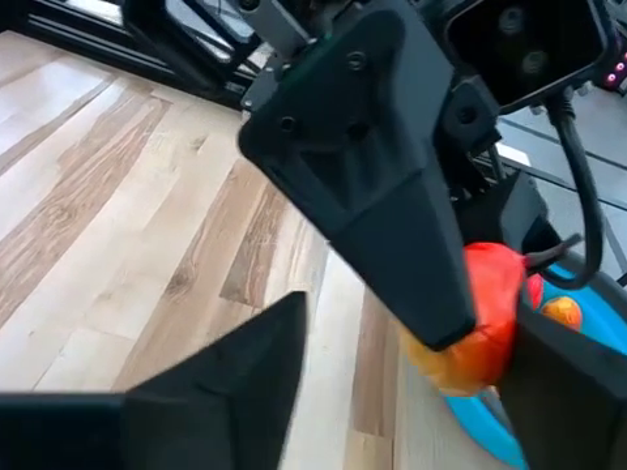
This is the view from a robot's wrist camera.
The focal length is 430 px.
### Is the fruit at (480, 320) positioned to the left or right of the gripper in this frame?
right

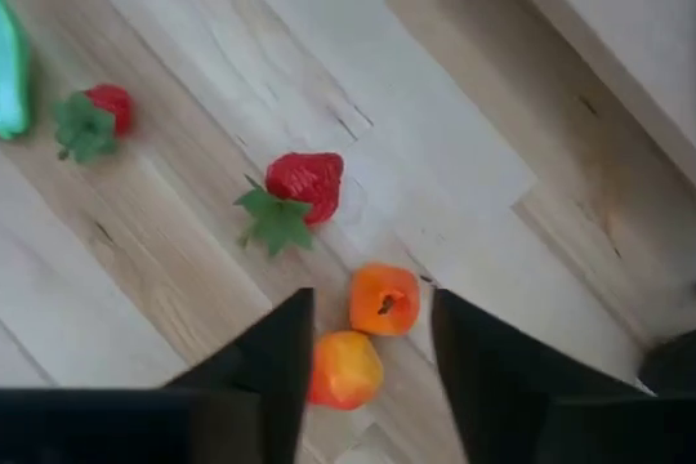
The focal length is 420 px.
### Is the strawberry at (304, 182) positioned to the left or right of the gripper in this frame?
left

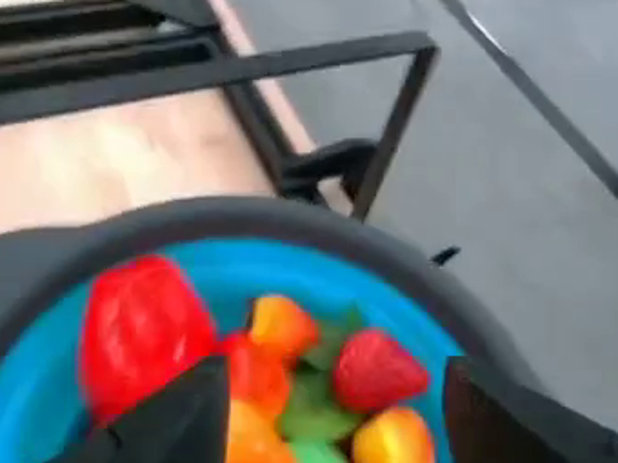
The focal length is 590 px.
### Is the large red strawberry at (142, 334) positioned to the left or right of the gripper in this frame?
left

